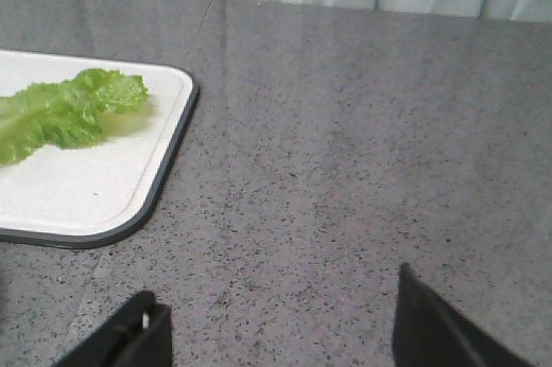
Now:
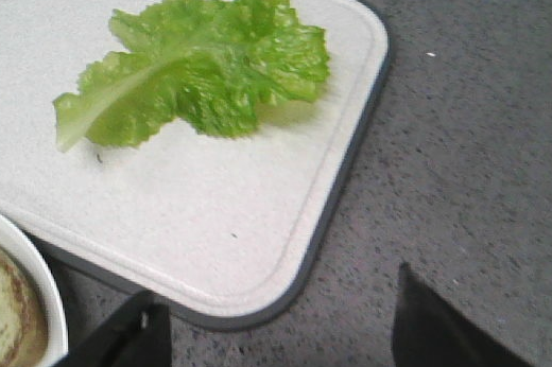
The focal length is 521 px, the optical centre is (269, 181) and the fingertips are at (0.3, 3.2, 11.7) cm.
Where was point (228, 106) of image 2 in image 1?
[81, 129]
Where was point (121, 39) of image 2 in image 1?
out of view
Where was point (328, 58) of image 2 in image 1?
[147, 90]
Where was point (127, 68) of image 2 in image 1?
[4, 118]
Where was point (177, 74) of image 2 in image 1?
[42, 118]
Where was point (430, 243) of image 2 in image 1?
[237, 177]
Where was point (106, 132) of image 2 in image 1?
out of view
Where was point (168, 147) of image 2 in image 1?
[40, 160]
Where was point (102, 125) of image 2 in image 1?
out of view
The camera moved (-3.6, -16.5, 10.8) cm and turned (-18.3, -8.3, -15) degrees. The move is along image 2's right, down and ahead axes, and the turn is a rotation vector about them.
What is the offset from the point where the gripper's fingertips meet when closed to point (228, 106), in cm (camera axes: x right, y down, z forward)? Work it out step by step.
In image 1: (81, 129)
Lens distortion: small
Without the rotation = (81, 129) rotated by (18.3, 8.3, 15) degrees = (191, -85)
Disparity in y = -85 − 106 = -191 px
Pixels from centre = -85 − 181 = -266 px
Depth = (focal length × move down − pixels from centre × move ahead) / disparity = (521 × (-16.5) − (-266) × 10.8) / (-191) = (-8596.5 − (-2872.8)) / (-191) = -5723.7 / (-191) = 30.0 cm
Right of the camera = (x − centre x) × depth / focal length = (228 − 269) × 30.0 / 521 = -2.4 cm
Down from the camera = (y − centre y) × depth / focal length = (106 − 181) × 30.0 / 521 = -4.3 cm
Offset = (right, down, depth) − fingertips = (-2.4, -4.3, 30.0) − (0.3, 3.2, 11.7) = (-2.7, -7.5, 18.3) cm
Between the fingers? no
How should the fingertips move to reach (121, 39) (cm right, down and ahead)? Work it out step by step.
In image 1: out of view, so can't triangulate
Estimated depth ≈ 31.2 cm
Right of the camera = (x − centre x) × depth / focal length = (121 − 269) × 31.2 / 521 = -8.9 cm
Down from the camera = (y − centre y) × depth / focal length = (39 − 181) × 31.2 / 521 = -8.5 cm
Offset = (right, down, depth) − fingertips = (-8.9, -8.5, 31.2) − (0.3, 3.2, 11.7) = (-9.2, -11.7, 19.5) cm
Between the fingers? no
